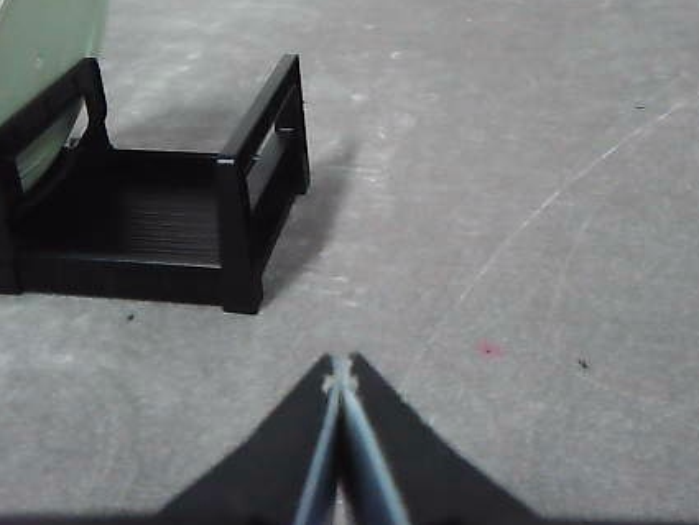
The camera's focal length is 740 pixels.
distance camera to the surface at (201,65): 579 millimeters
the surface at (474,267) or the surface at (617,163) in front: the surface at (474,267)
distance between the surface at (69,223) and the surface at (9,506): 171 millimeters
the surface at (9,506) z distance from camera: 257 millimeters
the surface at (145,292) / the surface at (201,65) distance: 292 millimeters
the surface at (69,223) distance to camera: 389 millimeters
